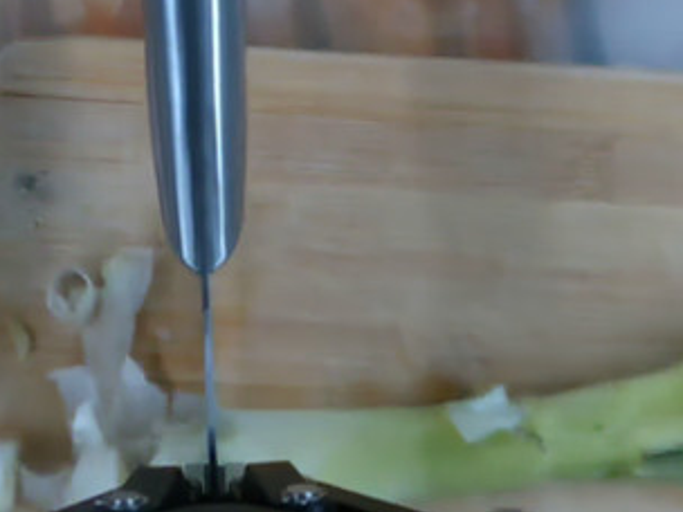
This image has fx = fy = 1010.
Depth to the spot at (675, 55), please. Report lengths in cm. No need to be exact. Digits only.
32
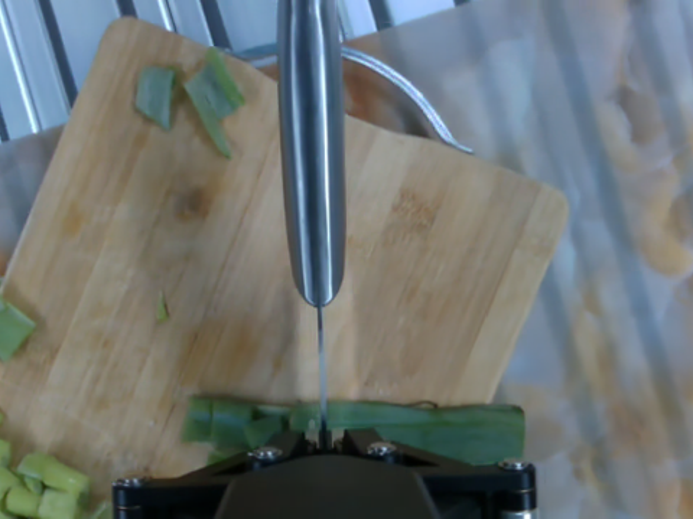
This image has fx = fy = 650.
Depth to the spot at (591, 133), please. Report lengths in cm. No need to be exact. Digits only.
32
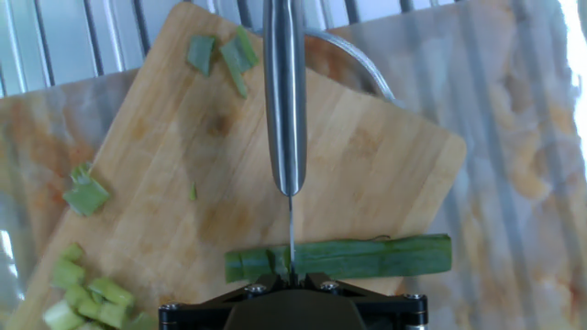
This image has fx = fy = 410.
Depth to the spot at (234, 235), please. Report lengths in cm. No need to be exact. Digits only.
30
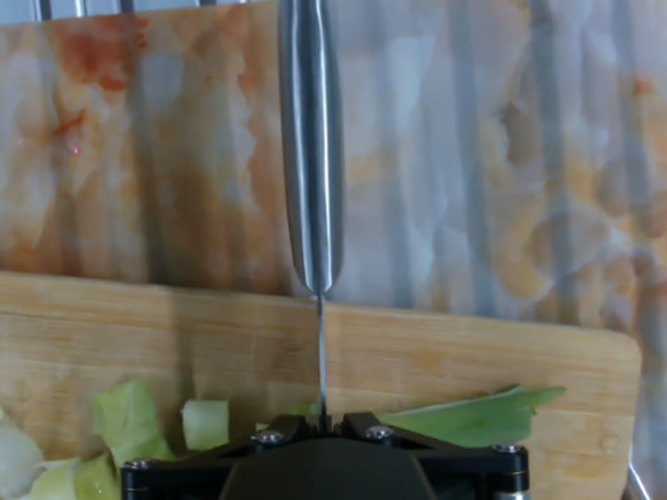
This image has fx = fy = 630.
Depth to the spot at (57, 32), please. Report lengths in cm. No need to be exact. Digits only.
30
